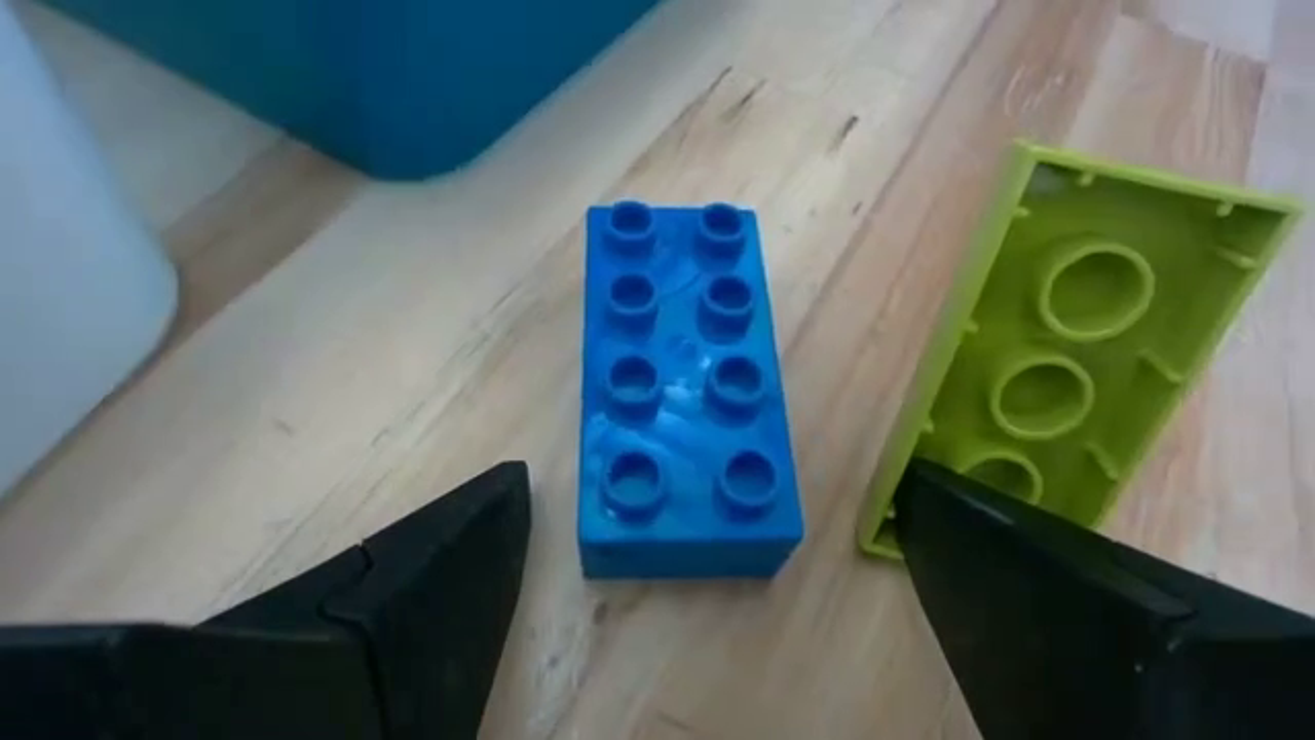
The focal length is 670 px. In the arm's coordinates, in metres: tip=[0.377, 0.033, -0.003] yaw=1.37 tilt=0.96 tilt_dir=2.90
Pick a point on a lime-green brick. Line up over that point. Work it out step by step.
Lime-green brick: at (1050, 327)
Spot straight below the gripper: (723, 492)
Gap right in the picture ≈ 0.041 m
Gap up in the picture ≈ 0.009 m
Picture right, in the arm's axes = (cos(yaw), sin(yaw)) = (cos(1.37), sin(1.37)) = (0.199, 0.980)
Picture up, in the arm's axes = (-sin(yaw), cos(yaw)) = (-0.980, 0.199)
Move = gap right × picture right + gap up × picture up = 0.041 × (0.199, 0.980) + 0.009 × (-0.980, 0.199) = (-0.001, 0.042) m
Goal = tip + move = (0.377, 0.033) + (-0.001, 0.042) = (0.376, 0.075) m
Length of the move = √((-0.001)² + 0.042²) = 0.042 m
Lined up to begin with (within 0.02 m)? 0.042 ≥ 0.02, so no
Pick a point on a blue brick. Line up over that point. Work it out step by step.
Blue brick: at (685, 381)
Spot straight below the gripper: (723, 492)
Gap right in the picture ≈ -0.007 m
Gap up in the picture ≈ 0.012 m
Picture right, in the arm's axes = (cos(yaw), sin(yaw)) = (cos(1.37), sin(1.37)) = (0.199, 0.980)
Picture up, in the arm's axes = (-sin(yaw), cos(yaw)) = (-0.980, 0.199)
Move = gap right × picture right + gap up × picture up = -0.007 × (0.199, 0.980) + 0.012 × (-0.980, 0.199) = (-0.013, -0.004) m
Goal = tip + move = (0.377, 0.033) + (-0.013, -0.004) = (0.364, 0.029) m
Length of the move = √((-0.013)² + (-0.004)²) = 0.014 m
Lined up to begin with (within 0.02 m)? 0.014 < 0.02, so yes
